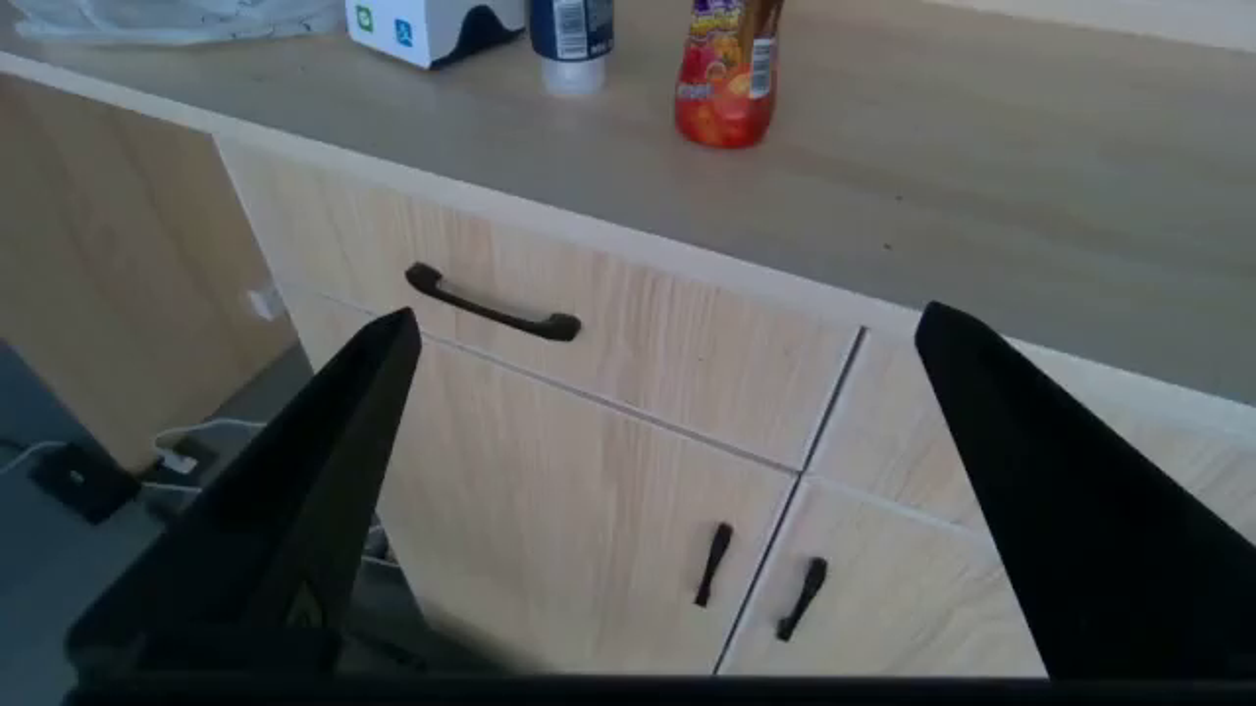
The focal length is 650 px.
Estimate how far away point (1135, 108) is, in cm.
48.8
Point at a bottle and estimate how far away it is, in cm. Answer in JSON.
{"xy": [723, 73], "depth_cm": 38.4}
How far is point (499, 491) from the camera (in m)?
0.653
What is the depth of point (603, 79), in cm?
47.1
